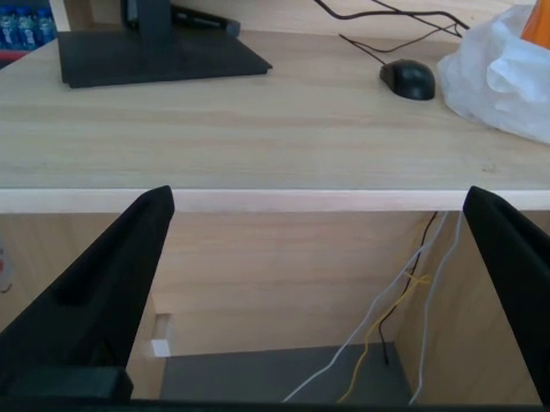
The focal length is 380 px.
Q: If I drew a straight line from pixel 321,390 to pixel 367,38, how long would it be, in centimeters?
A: 95.1 centimeters
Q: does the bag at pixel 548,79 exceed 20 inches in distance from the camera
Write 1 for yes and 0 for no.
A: 0
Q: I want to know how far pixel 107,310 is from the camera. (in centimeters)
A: 8.0 centimeters
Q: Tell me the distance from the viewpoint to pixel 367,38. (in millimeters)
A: 638 millimeters
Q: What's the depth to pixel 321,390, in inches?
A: 42.9 inches
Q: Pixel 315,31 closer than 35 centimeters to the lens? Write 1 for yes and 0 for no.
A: 0
